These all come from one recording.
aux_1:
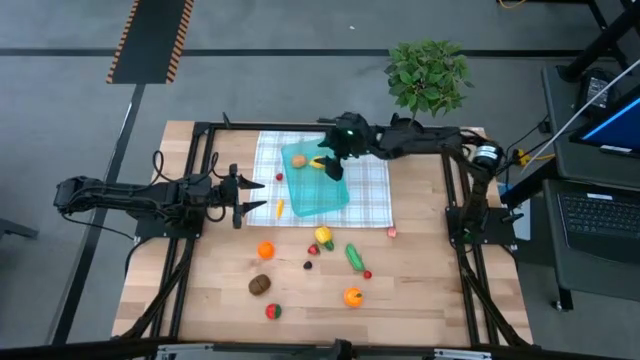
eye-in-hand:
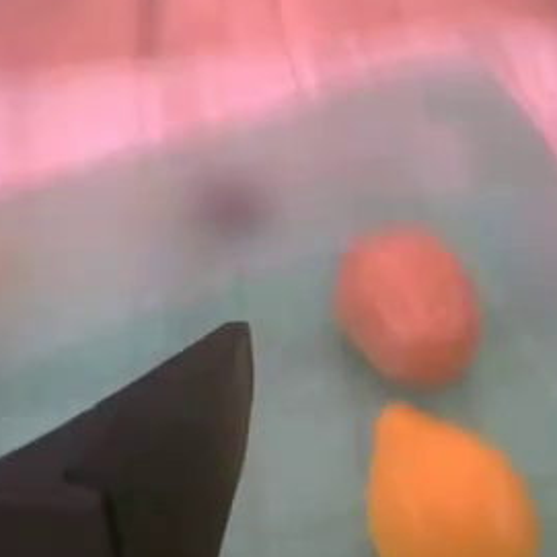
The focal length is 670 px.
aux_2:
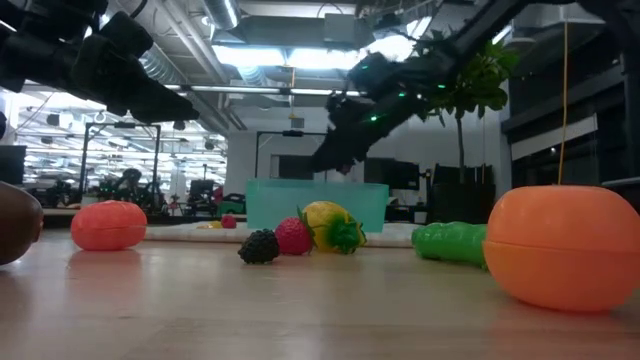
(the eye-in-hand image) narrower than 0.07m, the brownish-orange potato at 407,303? yes
